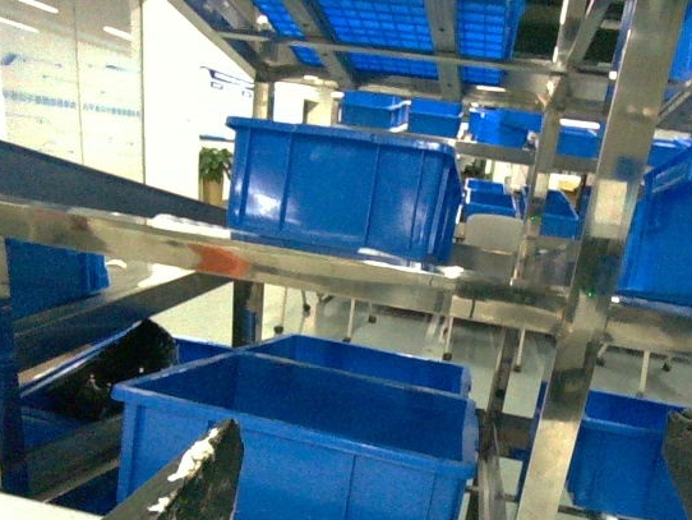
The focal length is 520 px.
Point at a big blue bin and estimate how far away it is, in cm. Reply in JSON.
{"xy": [358, 463], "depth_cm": 61.5}
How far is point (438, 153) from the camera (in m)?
0.749
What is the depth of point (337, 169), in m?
0.762
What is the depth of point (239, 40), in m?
0.943
